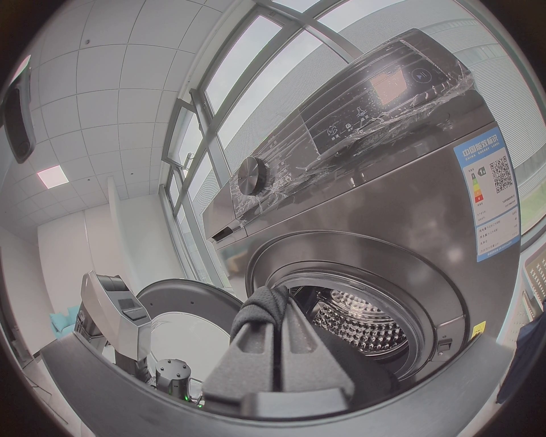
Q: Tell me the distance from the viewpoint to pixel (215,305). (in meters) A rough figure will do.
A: 0.31 meters.
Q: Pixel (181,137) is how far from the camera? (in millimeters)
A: Close to 2107 millimeters.
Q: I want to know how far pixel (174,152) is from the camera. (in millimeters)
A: Close to 2329 millimeters.
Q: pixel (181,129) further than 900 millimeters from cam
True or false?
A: true
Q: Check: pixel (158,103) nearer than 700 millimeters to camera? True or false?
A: false
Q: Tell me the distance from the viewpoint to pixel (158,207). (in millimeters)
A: The depth is 3396 millimeters.
